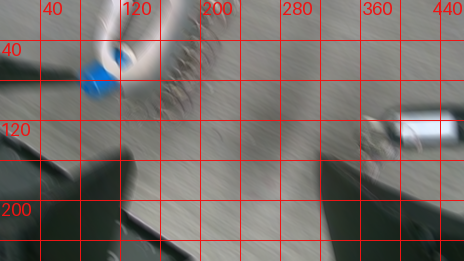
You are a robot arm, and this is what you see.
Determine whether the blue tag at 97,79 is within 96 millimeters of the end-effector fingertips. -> Nope
